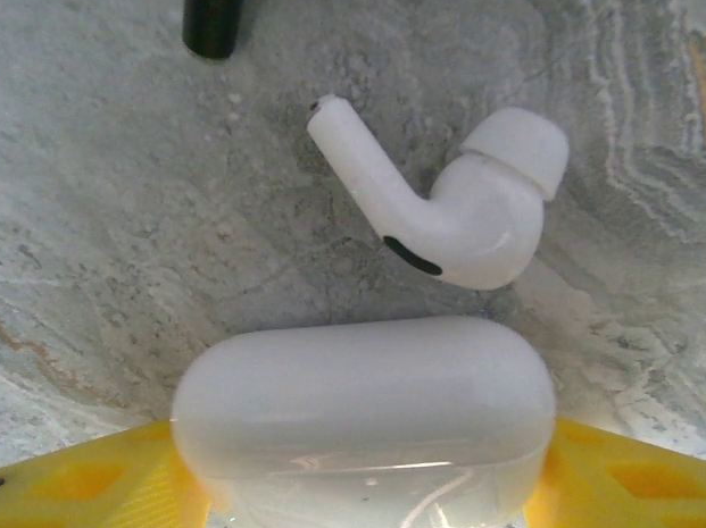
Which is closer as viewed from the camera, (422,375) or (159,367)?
(422,375)

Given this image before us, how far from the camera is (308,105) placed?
2.37 inches

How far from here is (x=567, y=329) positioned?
0.080 m

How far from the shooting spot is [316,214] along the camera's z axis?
69mm

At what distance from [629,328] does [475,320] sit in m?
0.033

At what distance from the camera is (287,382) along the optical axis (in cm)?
6.4

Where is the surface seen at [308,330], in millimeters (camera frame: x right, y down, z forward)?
(-7, 11, 71)

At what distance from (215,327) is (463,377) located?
0.045m

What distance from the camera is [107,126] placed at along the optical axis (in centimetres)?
6.2

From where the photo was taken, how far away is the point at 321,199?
6.7cm

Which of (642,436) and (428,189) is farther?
(642,436)

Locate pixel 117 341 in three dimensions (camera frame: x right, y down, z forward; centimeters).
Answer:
(-4.5, 1.5, 8.3)

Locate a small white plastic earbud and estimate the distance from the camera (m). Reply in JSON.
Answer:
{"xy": [442, 211], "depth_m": 0.056}

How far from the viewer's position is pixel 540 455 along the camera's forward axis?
6.7 cm

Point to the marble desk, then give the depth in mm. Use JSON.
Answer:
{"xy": [102, 221], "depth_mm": 70}

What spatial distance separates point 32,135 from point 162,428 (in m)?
0.051

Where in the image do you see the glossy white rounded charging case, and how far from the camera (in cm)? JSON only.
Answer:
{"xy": [363, 416], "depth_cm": 6.2}

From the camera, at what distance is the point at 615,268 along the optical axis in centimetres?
7.3

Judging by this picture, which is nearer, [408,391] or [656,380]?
[408,391]

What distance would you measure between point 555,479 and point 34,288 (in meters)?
0.093
